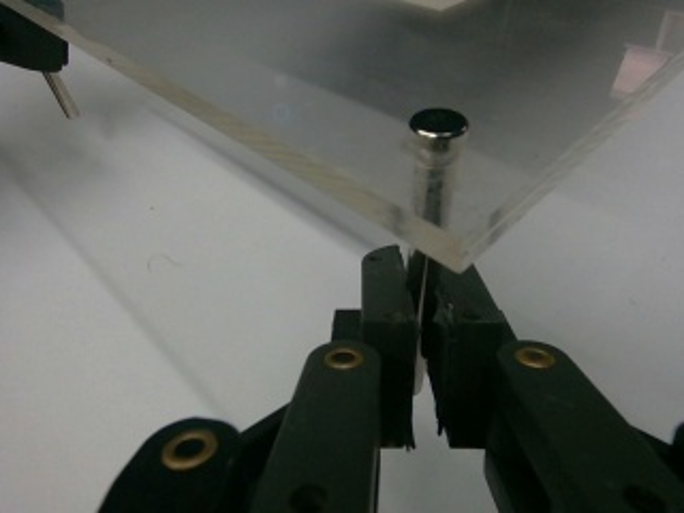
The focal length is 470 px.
the depth at the point at (x=447, y=332)?
A: 32.6 centimetres B: 71.4 centimetres C: 14.9 centimetres D: 6.8 centimetres
D

Does the camera see the point at (x=593, y=71) from a shorter distance than the point at (x=640, y=390)?
A: No B: Yes
A

Which is closest to the camera between the point at (x=437, y=45) and the point at (x=511, y=159)?
A: the point at (x=437, y=45) B: the point at (x=511, y=159)
B

